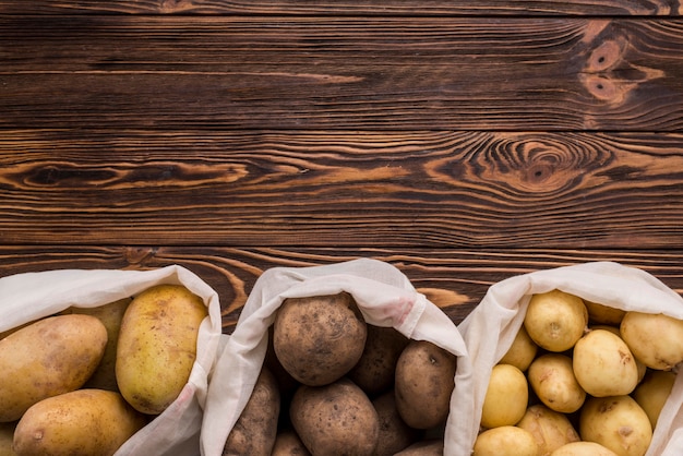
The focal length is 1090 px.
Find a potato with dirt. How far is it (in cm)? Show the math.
Pixel: (319, 337)
Edges: (279, 360), (360, 313)
Span in pixels = sqrt((360 - 279)^2 + (360 - 313)^2) = 94 px
Physical span ≈ 7.3 cm
Distance from the camera = focal length * physical span / span in pixels = 1090 * 7.3 / 94 = 84.6 cm
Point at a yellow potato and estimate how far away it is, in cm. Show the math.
Pixel: (158, 346)
Edges: (140, 410), (175, 285)
Span in pixels = sqrt((175 - 140)^2 + (410 - 285)^2) = 130 px
Physical span ≈ 10.2 cm
Distance from the camera = focal length * physical span / span in pixels = 1090 * 10.2 / 130 = 85.5 cm
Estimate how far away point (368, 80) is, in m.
1.060
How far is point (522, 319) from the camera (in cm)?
90.2
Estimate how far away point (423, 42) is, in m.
1.062
